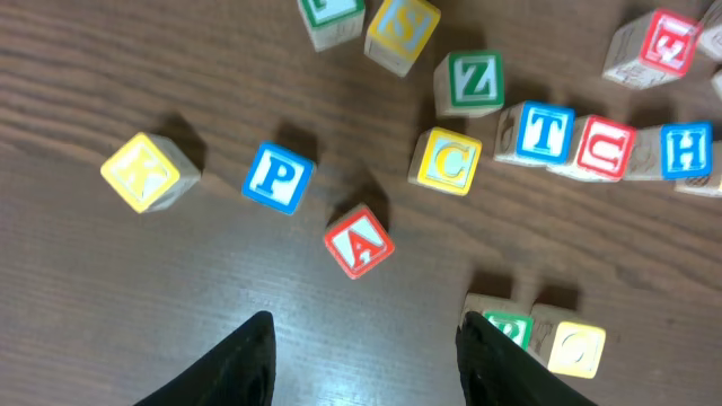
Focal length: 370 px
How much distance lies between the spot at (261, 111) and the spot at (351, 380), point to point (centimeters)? 17.8
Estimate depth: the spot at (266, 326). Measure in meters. 0.087
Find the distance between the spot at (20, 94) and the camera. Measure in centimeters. 21.0
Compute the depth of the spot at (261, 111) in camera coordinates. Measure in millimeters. 220
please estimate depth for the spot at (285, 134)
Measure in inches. 8.7
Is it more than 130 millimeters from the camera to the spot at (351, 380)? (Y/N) Y.
